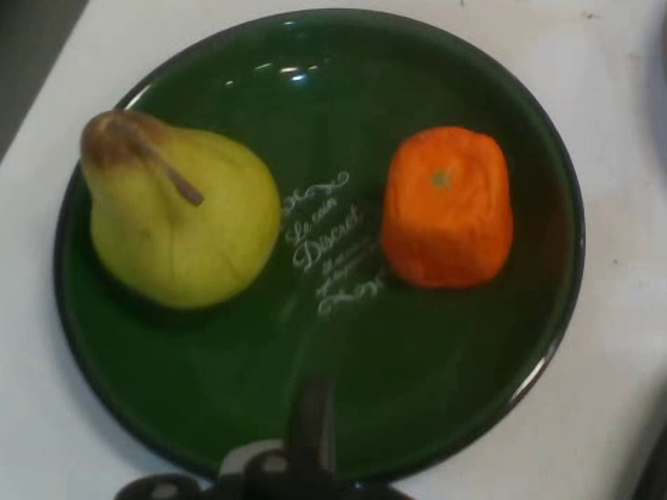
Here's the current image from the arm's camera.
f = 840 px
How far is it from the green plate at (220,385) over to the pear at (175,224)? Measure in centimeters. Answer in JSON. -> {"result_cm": 8.0}
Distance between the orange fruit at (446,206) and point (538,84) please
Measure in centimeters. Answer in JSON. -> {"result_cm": 11.5}
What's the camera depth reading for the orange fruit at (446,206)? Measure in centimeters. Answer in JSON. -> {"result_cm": 33.6}
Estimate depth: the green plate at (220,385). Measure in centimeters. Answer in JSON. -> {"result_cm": 36.4}
